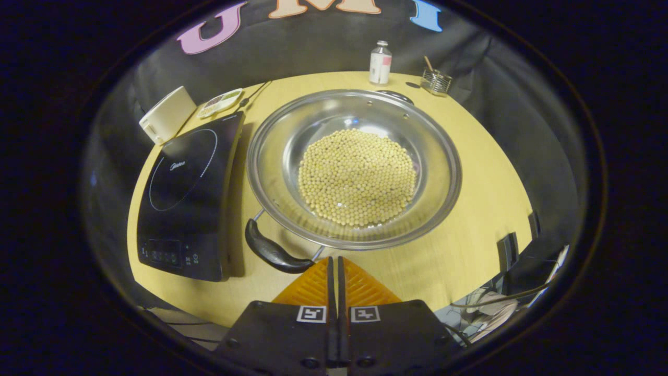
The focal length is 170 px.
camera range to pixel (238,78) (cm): 40.3
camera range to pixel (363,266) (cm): 18.7
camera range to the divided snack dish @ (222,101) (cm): 38.3
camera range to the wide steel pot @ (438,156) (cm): 20.7
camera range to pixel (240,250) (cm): 19.6
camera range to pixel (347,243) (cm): 13.8
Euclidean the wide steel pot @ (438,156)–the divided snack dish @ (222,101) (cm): 62.2
